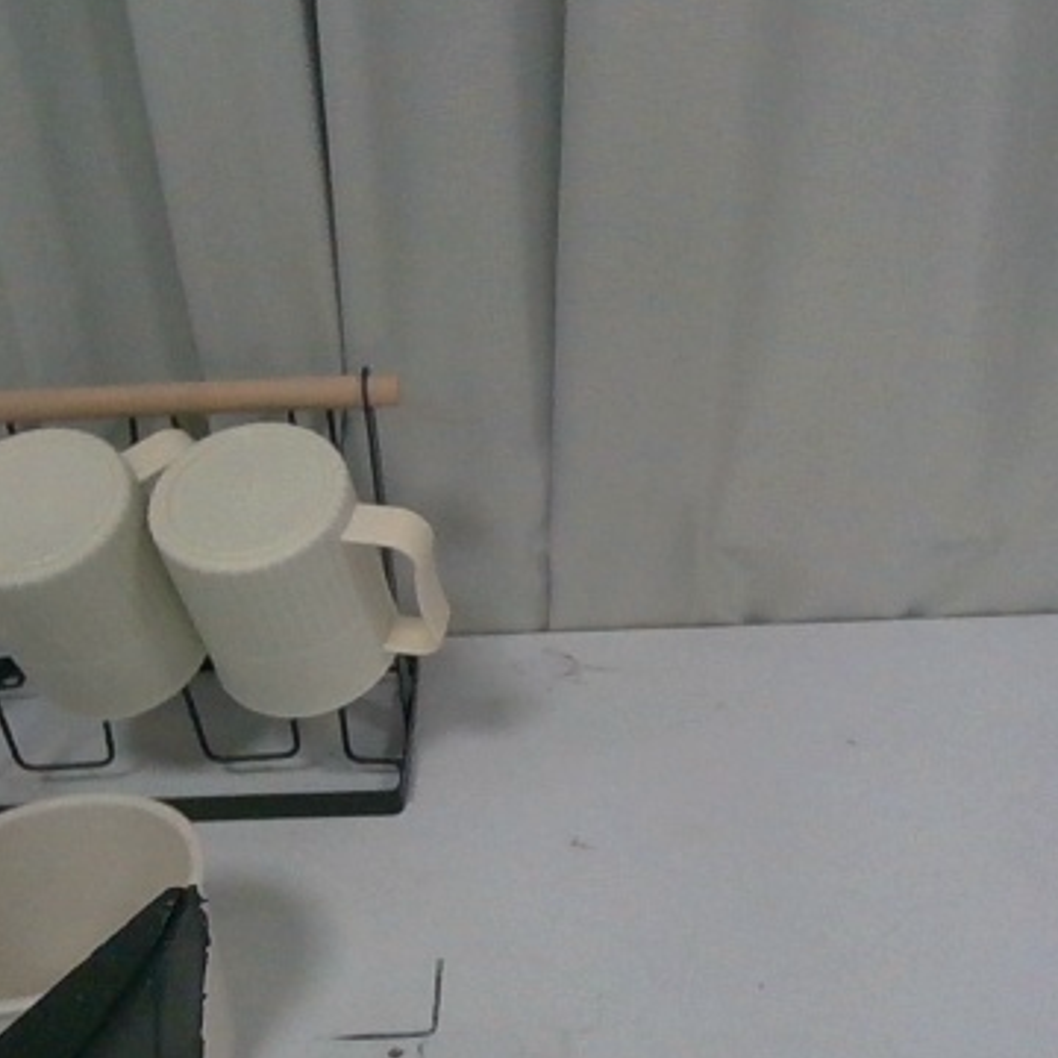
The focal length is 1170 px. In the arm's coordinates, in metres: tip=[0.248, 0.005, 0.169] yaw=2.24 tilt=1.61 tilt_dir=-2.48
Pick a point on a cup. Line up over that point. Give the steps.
Cup: pixel (45, 915)
Where the gripper would land: below the picture
Gap right in the picture ≈ -0.181 m
Gap up in the picture ≈ 0.224 m
Picture right, in the arm's axes = (cos(yaw), sin(yaw)) = (cos(2.24), sin(2.24)) = (-0.620, 0.784)
Picture up, in the arm's axes = (-sin(yaw), cos(yaw)) = (-0.784, -0.620)
Move = gap right × picture right + gap up × picture up = -0.181 × (-0.620, 0.784) + 0.224 × (-0.784, -0.620) = (-0.063, -0.281) m
Goal = tip + move = (0.248, 0.005) + (-0.063, -0.281) = (0.185, -0.276) m
Distance to move = √((-0.063)² + (-0.281)²) = 0.288 m
Lined up before moving (within 0.02 m)? 0.288 ≥ 0.02, so no
